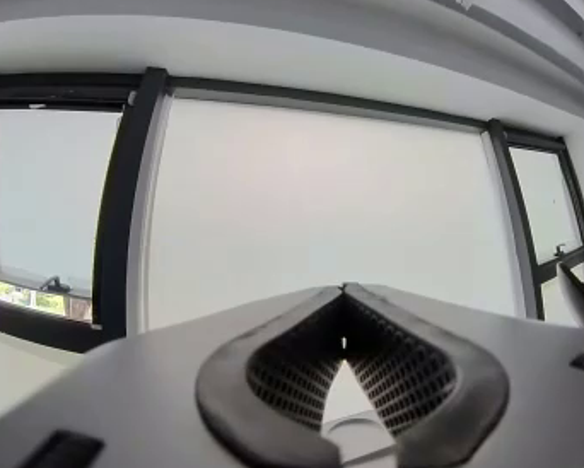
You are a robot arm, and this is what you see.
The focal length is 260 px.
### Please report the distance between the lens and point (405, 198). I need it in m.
0.978 m from the camera.

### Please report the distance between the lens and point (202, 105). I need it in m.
0.883 m from the camera.

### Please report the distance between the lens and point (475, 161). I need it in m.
1.085 m from the camera.

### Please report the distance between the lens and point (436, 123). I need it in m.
1.033 m from the camera.

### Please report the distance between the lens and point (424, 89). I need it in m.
0.845 m from the camera.

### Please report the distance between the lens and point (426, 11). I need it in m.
0.660 m from the camera.

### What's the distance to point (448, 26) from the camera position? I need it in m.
Roughly 0.710 m from the viewpoint.

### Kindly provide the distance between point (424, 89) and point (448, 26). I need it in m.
About 0.315 m.

